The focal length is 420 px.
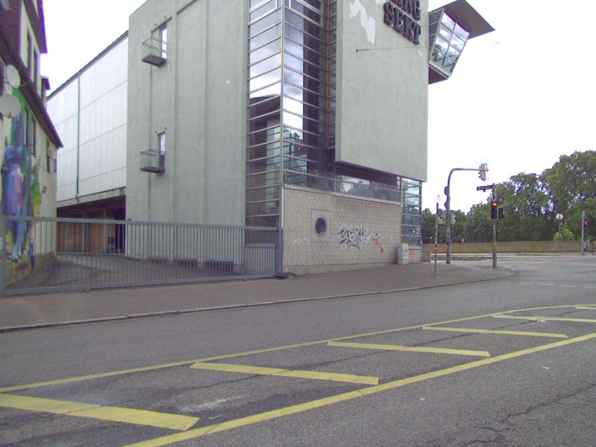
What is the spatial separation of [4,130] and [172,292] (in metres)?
7.44

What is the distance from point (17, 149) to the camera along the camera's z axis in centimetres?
1464

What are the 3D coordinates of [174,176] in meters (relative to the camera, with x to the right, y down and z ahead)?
(-6.86, -2.47, 23.29)

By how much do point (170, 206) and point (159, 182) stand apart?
81.9 inches

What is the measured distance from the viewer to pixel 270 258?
1772cm

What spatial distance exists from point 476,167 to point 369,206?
41.2 feet

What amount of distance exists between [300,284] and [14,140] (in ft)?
35.3

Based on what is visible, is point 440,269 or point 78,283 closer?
point 78,283

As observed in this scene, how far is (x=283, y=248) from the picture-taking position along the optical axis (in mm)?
17761

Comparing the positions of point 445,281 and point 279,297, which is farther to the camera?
point 445,281

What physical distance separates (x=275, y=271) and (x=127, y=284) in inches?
233

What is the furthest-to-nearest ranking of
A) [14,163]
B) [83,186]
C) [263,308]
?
1. [83,186]
2. [14,163]
3. [263,308]

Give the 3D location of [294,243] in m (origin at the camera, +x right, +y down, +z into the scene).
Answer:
(-0.18, 0.83, 18.15)

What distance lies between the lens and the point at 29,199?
1657cm

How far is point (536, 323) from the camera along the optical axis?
7338mm

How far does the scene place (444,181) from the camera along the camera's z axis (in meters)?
26.8

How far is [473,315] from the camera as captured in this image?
814 cm

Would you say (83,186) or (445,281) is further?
(83,186)

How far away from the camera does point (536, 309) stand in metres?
8.65

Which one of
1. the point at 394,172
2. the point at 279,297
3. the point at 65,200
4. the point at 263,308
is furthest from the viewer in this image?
the point at 65,200

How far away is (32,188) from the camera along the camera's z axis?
57.0 ft

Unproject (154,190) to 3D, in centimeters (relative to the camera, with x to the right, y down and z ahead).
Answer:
(-854, -189, 2487)

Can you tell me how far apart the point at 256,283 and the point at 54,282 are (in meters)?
6.37
